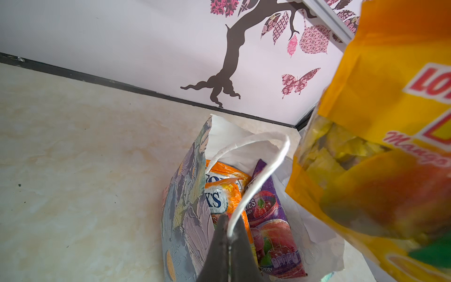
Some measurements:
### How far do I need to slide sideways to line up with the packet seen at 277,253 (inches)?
Right 2.8 inches

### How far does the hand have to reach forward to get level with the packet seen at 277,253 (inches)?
~2.6 inches

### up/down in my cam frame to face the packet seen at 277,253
Down

